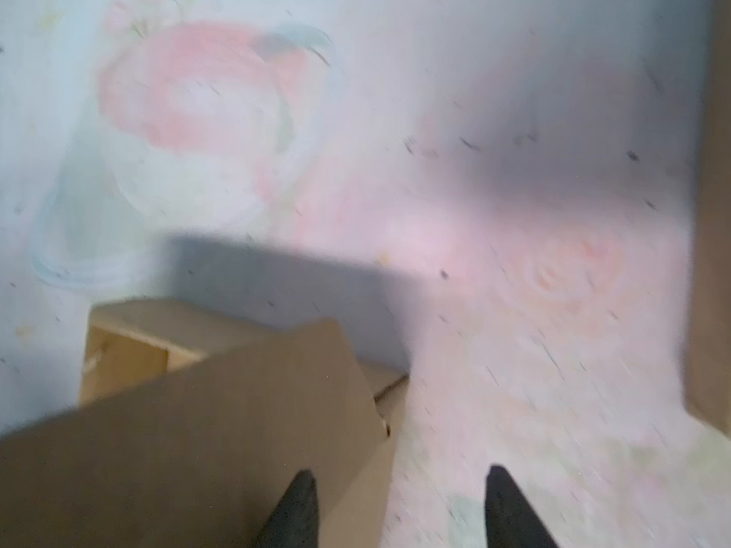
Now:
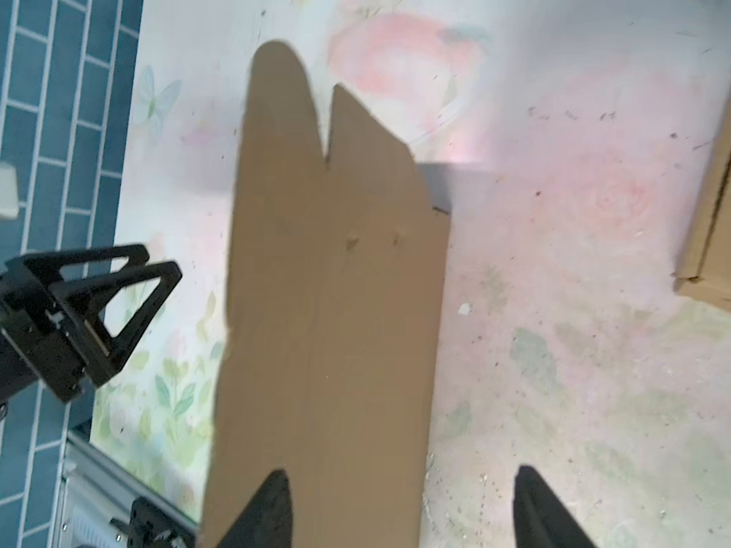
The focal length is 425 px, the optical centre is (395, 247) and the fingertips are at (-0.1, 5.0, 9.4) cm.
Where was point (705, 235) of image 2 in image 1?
out of view
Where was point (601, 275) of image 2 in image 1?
[566, 396]
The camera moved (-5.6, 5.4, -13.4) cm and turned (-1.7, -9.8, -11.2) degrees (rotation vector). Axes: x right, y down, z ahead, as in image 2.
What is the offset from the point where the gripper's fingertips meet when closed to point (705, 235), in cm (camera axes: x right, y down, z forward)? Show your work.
Match in image 1: out of view, so can't triangulate
Depth: about 24.0 cm
Right of the camera = (x - centre x) * depth / focal length = (705 - 395) * 24.0 / 425 = 17.5 cm
Down from the camera = (y - centre y) * depth / focal length = (235 - 247) * 24.0 / 425 = -0.7 cm
From the fingertips = (right, down, depth) - fingertips = (17.5, -0.7, 24.0) - (-0.1, 5.0, 9.4) = (17.6, -5.7, 14.6) cm
If I closed now, would that point be between the fingertips? no
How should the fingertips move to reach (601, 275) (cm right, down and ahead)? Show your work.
Match in image 1: (566, 396)
Lens distortion: small
Corrected for the turn = (566, 396) rotated by (1.7, 9.8, 11.2) degrees = (620, 433)
Parallax in y = 433 - 275 = 158 px
Pixels from centre = 433 - 247 = 186 px
Depth = (focal length * move down - pixels from centre * move ahead) / parallax = (425 * 5.4 - 186 * (-13.4)) / 158 = (2295 - (-2492.4)) / 158 = 4787.4 / 158 = 30.3 cm
Right of the camera = (x - centre x) * depth / focal length = (601 - 395) * 30.3 / 425 = 14.7 cm
Down from the camera = (y - centre y) * depth / focal length = (275 - 247) * 30.3 / 425 = 2.0 cm
From the fingertips = (right, down, depth) - fingertips = (14.7, 2.0, 30.3) - (-0.1, 5.0, 9.4) = (14.8, -3.0, 20.9) cm
If I closed now, would that point be between the fingertips? no
